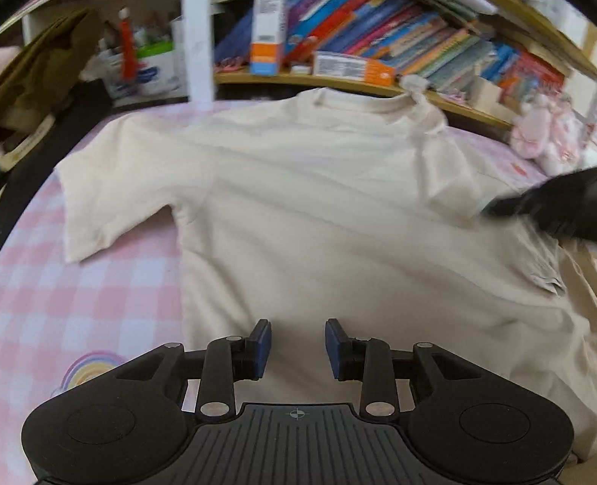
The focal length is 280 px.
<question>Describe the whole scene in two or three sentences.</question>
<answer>A cream short-sleeved T-shirt is spread out on a pink and white checked cloth, with a black two-fingered gripper in the foreground. Behind it, a wooden shelf holds a row of colourful books, and a pink and white plush toy sits on the right. A blurry dark object reaches in from the right edge.</answer>
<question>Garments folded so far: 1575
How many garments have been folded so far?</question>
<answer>1575 garments</answer>
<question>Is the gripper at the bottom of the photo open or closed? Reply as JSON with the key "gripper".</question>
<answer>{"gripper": "open"}</answer>
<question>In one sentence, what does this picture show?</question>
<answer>A black gripper faces a cream T-shirt laid out on a pink checked cloth, with shelves of books behind.</answer>
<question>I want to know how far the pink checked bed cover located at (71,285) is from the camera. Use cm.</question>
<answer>17.1 centimetres</answer>
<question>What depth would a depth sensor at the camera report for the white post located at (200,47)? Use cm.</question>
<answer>33.6 centimetres</answer>
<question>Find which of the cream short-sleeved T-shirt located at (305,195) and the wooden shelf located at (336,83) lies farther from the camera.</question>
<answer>the wooden shelf</answer>
